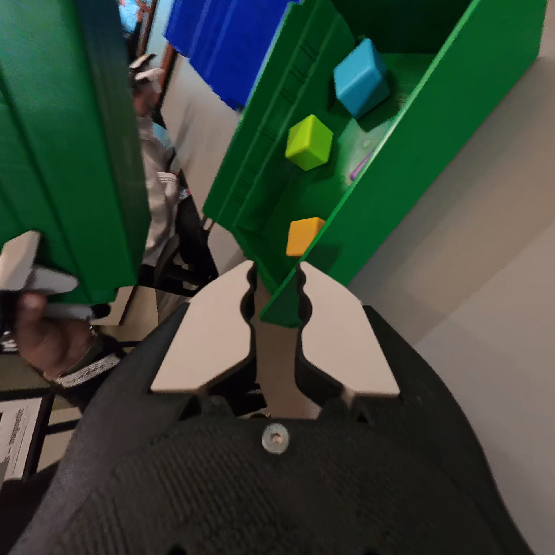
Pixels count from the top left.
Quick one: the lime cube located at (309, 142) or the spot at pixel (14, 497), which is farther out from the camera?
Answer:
spot at pixel (14, 497)
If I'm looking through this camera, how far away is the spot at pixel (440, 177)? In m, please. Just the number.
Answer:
0.205
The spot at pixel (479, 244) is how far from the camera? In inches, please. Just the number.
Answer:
7.0
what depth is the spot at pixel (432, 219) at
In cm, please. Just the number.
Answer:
20.5
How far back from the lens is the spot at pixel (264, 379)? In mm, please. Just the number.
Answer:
335
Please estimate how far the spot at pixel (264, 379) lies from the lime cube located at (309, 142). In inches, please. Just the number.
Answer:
12.5
